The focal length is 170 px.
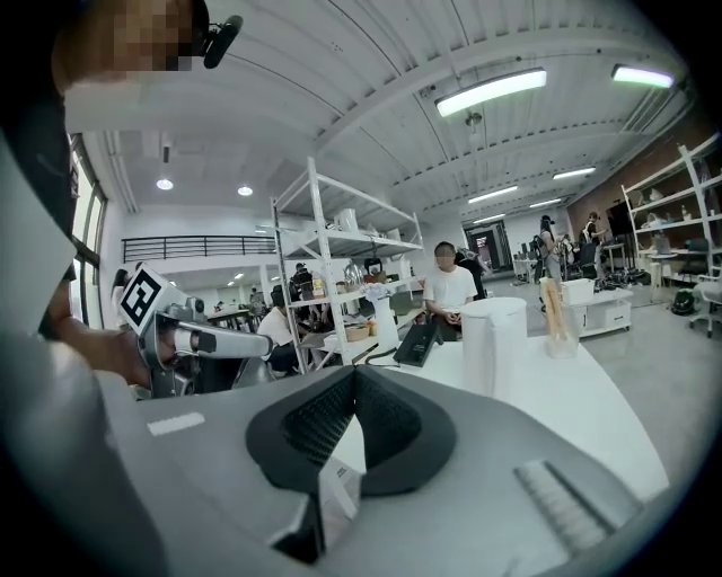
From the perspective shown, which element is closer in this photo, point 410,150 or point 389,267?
point 389,267

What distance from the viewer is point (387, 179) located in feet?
9.521

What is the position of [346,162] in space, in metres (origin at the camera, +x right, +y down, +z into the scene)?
(-0.153, -1.729, 2.181)

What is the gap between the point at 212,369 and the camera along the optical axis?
6.27 inches

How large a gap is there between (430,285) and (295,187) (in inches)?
62.51

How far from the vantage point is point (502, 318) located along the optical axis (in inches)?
8.38

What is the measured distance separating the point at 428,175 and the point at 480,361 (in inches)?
138.25

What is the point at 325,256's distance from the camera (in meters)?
1.006

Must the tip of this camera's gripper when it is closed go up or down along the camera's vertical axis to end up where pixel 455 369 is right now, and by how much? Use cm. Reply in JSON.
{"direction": "down", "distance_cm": 22.0}

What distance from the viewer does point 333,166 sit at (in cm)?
203.2

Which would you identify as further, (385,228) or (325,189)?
(385,228)

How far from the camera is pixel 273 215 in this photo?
136.1 cm

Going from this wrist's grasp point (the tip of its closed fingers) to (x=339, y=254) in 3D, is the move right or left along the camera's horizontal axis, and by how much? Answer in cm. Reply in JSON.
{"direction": "left", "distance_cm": 19.9}

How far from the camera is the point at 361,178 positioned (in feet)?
8.217

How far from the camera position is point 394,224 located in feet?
8.123

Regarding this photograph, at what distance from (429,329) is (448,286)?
116.9 centimetres

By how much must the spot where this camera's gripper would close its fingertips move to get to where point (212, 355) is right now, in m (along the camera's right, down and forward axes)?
(-0.144, 0.024, 0.032)

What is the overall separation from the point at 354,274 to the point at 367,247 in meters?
0.577

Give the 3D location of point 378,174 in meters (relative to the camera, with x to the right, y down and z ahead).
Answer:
(0.365, -1.882, 2.677)

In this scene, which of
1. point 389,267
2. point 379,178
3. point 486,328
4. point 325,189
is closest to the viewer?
point 486,328

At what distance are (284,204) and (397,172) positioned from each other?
91.51 inches

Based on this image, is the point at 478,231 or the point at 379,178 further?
the point at 478,231

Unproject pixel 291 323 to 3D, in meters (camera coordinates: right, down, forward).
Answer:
(-0.547, 0.350, 1.348)

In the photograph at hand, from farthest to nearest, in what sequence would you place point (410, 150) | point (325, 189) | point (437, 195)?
point (437, 195) → point (410, 150) → point (325, 189)

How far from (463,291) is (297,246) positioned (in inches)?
62.65

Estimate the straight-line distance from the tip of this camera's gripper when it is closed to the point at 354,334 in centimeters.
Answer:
115.4

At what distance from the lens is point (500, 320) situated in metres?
0.206
